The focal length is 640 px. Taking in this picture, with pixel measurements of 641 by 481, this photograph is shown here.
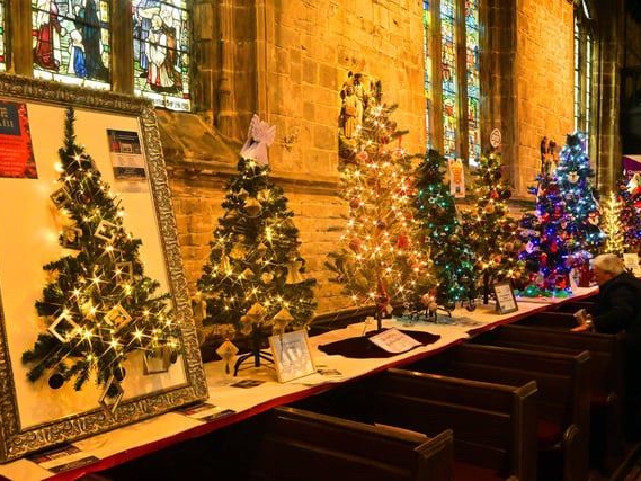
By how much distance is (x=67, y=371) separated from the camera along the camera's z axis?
2367 mm

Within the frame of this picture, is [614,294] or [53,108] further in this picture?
[614,294]

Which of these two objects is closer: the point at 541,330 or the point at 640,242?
the point at 541,330

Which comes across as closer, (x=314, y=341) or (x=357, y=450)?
(x=357, y=450)

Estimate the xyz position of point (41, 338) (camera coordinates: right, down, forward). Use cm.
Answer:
(-103, 36, 234)

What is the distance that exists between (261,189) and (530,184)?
278 inches

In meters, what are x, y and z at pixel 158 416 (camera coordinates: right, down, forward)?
(-0.68, 0.73, 2.65)

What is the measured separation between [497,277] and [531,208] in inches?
110

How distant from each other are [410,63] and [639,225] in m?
5.57

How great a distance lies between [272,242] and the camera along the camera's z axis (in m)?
3.50

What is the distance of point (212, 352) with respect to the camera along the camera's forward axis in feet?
13.9

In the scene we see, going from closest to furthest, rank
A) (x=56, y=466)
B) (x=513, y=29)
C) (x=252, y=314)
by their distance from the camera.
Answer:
(x=56, y=466) → (x=252, y=314) → (x=513, y=29)

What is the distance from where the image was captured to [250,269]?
345 cm

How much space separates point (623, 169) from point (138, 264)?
12581 millimetres

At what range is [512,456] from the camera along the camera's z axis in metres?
3.19

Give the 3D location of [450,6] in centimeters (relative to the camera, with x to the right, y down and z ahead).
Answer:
(175, -316, 862)

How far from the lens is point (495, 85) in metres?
9.21

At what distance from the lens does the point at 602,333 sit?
488 centimetres

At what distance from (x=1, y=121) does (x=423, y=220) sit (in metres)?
3.65

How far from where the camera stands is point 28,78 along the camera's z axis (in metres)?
2.53

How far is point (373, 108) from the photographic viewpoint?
15.6 feet

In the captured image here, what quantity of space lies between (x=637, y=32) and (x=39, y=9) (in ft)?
47.1

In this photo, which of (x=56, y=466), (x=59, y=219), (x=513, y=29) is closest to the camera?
(x=56, y=466)
